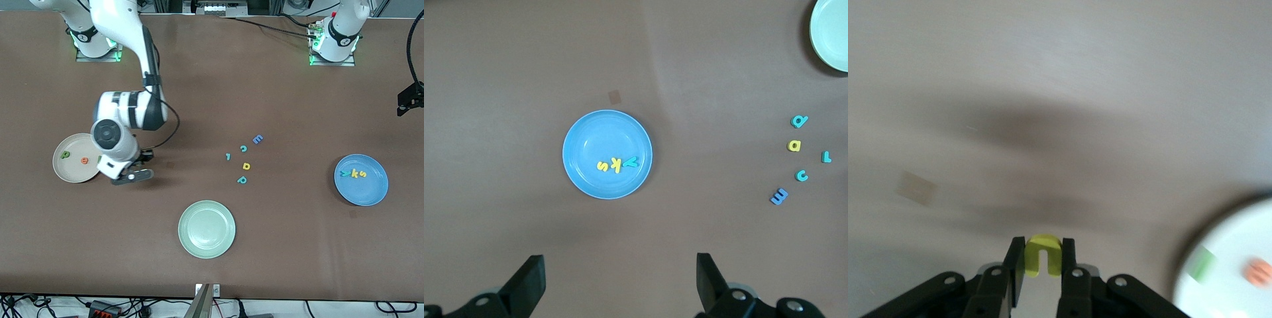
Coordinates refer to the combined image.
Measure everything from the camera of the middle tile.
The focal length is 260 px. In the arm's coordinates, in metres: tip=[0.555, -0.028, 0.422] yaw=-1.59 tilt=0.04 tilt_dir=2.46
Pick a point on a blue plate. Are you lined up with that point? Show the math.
Blue plate: pixel (597, 136)
Going straight down, the gripper lands at: (638, 167)
Error right in the image ≈ -0.090 m
Error up in the image ≈ 0.071 m
Image right, in the arm's axes = (cos(yaw), sin(yaw)) = (cos(-1.59), sin(-1.59)) = (-0.019, -1.000)
Image up, in the arm's axes = (-sin(yaw), cos(yaw)) = (1.000, -0.019)
Move = error right × image right + error up × image up = -0.090 × (-0.019, -1.000) + 0.071 × (1.000, -0.019) = (0.073, 0.089) m
Target = tip + move = (0.555, -0.028) + (0.073, 0.089) = (0.628, 0.061) m
Length of the move = √(0.073² + 0.089²) = 0.115 m
Lined up (within 0.02 m)? 0.115 ≥ 0.02, so no
